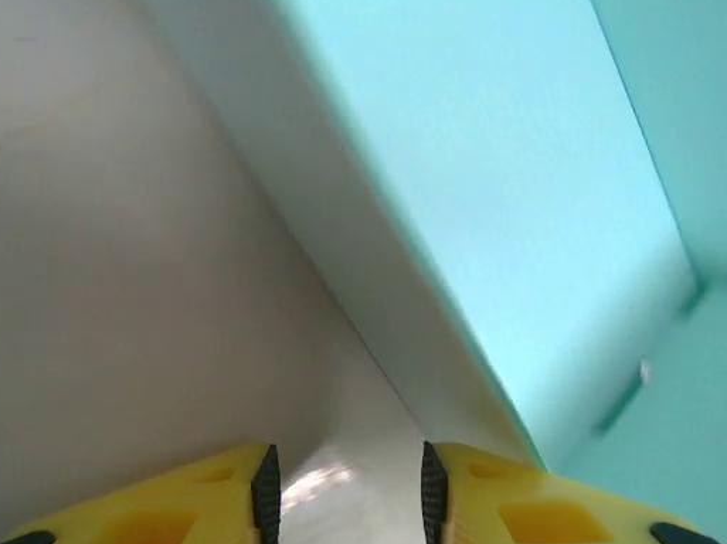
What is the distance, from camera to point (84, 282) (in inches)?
3.01

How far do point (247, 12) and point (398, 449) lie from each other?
0.084 metres

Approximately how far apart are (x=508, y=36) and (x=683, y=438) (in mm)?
105

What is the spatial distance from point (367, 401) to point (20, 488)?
0.191 feet

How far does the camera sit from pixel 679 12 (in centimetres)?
12.2

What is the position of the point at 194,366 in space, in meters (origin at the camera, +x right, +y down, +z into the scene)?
(-0.026, 0.015, 0.086)

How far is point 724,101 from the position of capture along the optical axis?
0.130 meters

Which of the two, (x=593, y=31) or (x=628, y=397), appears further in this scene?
(x=628, y=397)

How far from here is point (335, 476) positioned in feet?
0.337

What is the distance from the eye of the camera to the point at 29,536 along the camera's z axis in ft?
0.203

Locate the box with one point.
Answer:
[498, 136]

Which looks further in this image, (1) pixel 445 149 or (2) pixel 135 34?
(1) pixel 445 149

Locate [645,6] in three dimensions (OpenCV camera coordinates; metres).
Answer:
(0.063, -0.060, 0.126)

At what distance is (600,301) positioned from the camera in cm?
15.2

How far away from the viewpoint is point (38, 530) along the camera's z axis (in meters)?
0.063

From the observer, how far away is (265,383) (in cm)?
9.4

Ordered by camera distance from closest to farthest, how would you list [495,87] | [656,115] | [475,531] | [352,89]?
[475,531] → [352,89] → [495,87] → [656,115]
